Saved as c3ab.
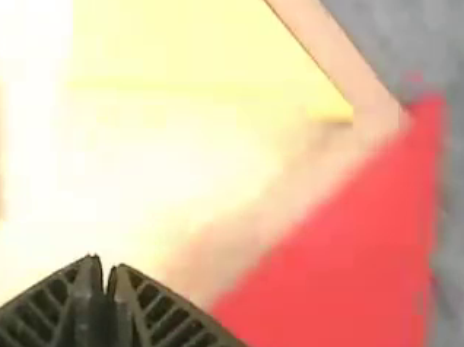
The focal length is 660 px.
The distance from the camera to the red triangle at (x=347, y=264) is 6.6 inches.
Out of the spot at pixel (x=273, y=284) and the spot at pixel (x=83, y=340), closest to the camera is the spot at pixel (x=83, y=340).
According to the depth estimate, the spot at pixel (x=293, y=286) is 6.5 inches from the camera.
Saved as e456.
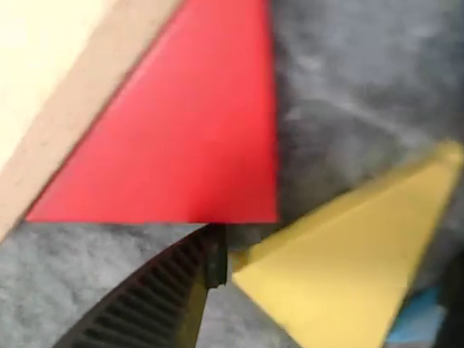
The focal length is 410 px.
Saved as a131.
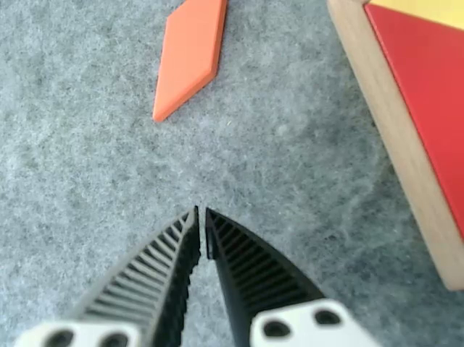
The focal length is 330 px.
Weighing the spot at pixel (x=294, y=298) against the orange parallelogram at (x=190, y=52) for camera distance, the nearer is the spot at pixel (x=294, y=298).
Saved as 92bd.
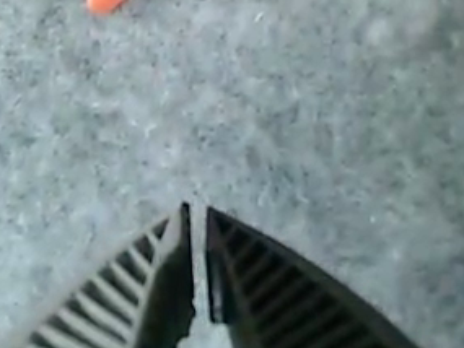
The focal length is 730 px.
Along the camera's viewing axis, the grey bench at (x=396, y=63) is 5.3 inches out.
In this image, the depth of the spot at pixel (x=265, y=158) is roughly 5.7 inches.
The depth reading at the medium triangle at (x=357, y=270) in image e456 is 4.6 inches.
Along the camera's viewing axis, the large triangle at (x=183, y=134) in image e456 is 4.0 inches out.
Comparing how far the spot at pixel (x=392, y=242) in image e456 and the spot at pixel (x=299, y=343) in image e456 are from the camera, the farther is the spot at pixel (x=299, y=343) in image e456.
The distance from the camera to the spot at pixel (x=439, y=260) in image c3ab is 7.0 inches.
